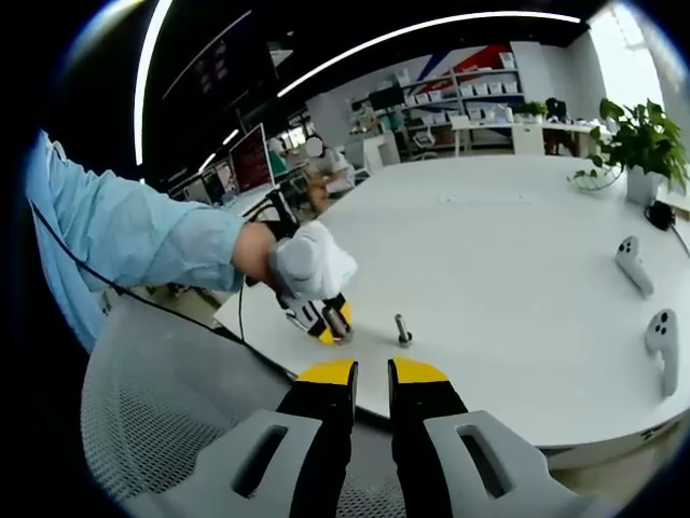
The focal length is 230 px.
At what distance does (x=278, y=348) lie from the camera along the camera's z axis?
0.371 metres

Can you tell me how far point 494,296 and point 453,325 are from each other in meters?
0.085

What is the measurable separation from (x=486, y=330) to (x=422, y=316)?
10.3 cm

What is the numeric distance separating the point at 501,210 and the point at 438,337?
406mm

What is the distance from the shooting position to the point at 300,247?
7.67 inches

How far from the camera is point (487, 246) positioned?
0.412 meters

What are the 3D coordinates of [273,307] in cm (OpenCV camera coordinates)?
(-19.7, 10.7, 48.2)

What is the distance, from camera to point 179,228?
0.195 metres

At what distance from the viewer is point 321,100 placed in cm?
485.1

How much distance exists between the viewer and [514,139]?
2.083 metres

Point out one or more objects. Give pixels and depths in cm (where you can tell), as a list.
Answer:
- worktop (507,270): 34.2 cm
- stud (401,329): 28.8 cm
- blue sleeve (129,232)
- plant (636,139)

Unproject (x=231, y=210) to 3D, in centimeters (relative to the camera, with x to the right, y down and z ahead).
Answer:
(-52.5, -19.8, 80.5)

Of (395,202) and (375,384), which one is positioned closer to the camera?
(375,384)

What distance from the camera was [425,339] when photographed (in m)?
0.297

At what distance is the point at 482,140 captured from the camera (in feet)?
13.632

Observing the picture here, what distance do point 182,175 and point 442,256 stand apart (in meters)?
6.931

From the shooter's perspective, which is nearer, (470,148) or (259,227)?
(259,227)

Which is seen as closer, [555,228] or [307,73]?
[555,228]
